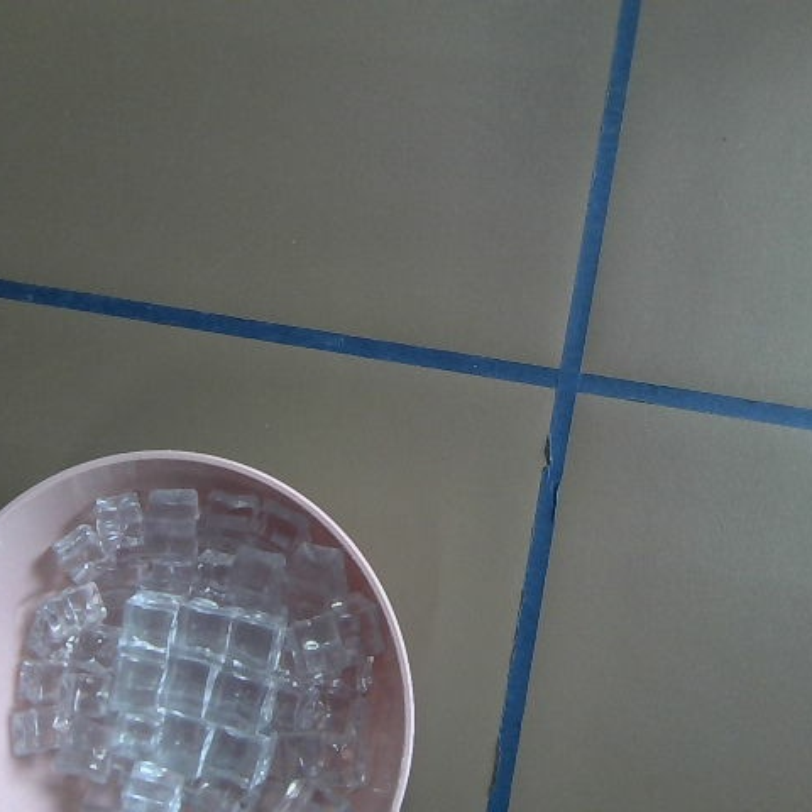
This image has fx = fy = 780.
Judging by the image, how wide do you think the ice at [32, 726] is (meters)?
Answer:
Close to 0.020 m.
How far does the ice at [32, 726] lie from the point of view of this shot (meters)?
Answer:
About 0.352 m from the camera.
